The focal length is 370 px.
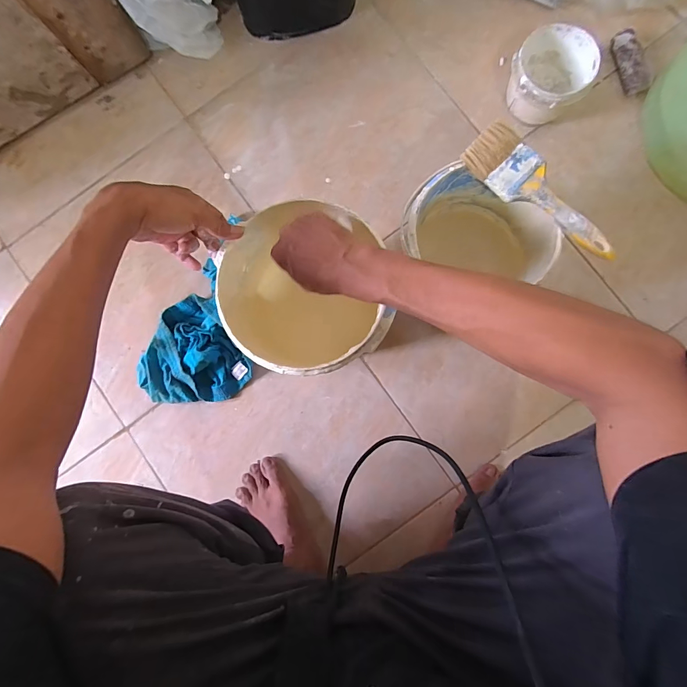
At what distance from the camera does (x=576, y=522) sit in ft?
0.810

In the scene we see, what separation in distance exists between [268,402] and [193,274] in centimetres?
25.3

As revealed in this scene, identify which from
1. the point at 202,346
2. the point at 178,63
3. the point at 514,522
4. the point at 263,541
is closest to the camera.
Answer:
the point at 514,522

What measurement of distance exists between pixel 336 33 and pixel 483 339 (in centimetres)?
64.8

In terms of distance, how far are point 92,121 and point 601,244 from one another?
815 millimetres

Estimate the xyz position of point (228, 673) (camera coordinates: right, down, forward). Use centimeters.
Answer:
(-9.4, 26.8, 29.7)

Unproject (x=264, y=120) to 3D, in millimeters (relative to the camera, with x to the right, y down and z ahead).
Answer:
(-139, -393, 645)

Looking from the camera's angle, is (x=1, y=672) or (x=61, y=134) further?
(x=61, y=134)

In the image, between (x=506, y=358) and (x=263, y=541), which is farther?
(x=263, y=541)

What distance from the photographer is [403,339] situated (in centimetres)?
60.1

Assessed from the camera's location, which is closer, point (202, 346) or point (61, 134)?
point (202, 346)

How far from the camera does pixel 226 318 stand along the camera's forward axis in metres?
0.434

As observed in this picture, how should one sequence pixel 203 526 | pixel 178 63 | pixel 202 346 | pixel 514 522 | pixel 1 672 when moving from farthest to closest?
pixel 178 63 > pixel 202 346 > pixel 203 526 > pixel 514 522 > pixel 1 672

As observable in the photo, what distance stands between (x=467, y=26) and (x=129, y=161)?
0.626 meters

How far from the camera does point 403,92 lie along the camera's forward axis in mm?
631

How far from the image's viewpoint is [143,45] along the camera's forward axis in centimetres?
62.6

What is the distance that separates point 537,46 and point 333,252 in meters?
0.520

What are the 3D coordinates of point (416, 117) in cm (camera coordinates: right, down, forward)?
(12.4, -38.5, 62.4)

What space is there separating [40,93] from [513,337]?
0.817 metres

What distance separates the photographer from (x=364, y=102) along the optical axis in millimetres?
632

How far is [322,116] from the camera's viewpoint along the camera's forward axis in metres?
0.630

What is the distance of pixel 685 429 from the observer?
19.7 cm

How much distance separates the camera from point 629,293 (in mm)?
588
